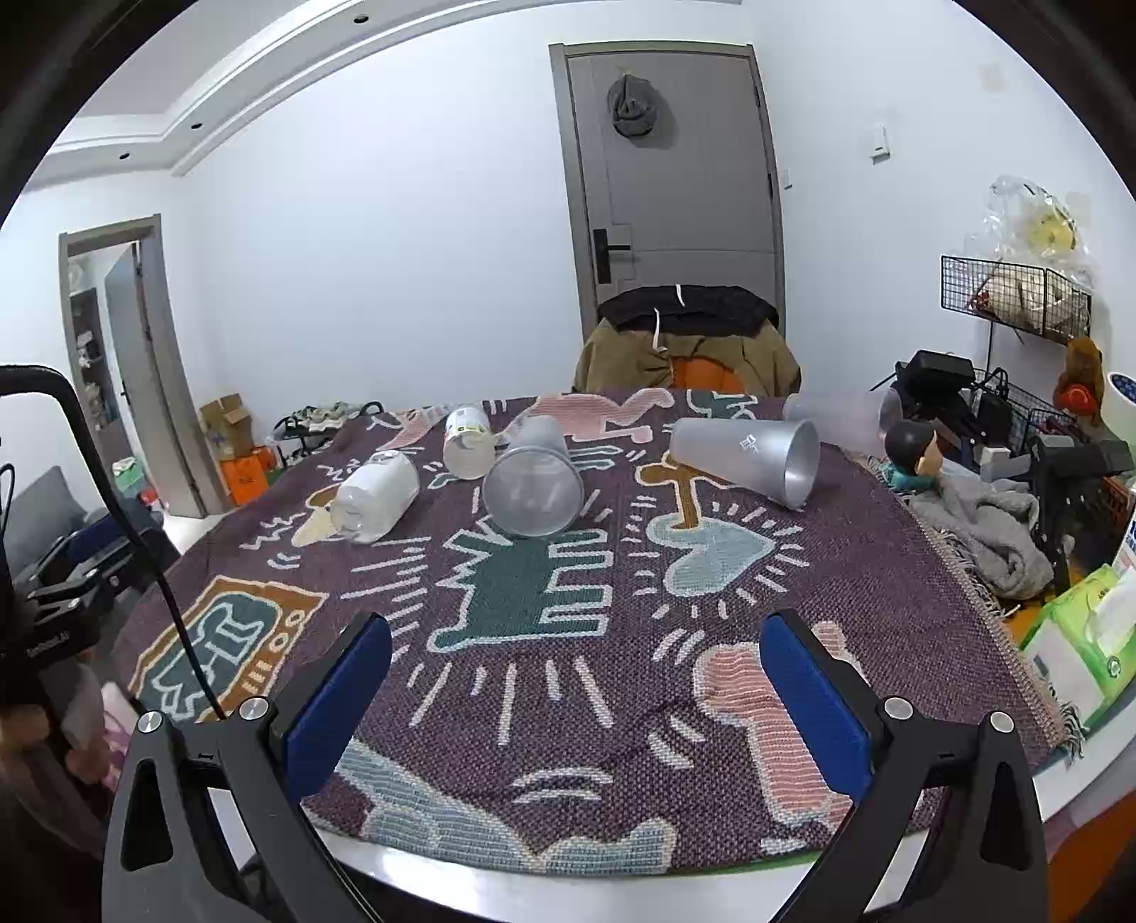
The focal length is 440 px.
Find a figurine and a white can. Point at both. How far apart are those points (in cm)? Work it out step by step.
Figurine: at (909, 444), depth ≈ 34.1 cm
White can: at (467, 450), depth ≈ 49.9 cm
Difference across the image ≈ 45.7 cm
Depth difference = 49.9 − 34.1 = 15.8 cm
Straight-line distance = √(difference across the image² + depth difference²) = √(45.7² + 15.8²) = 48.4 cm
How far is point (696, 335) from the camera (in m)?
1.09
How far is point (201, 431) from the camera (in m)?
2.02
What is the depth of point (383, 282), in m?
1.72
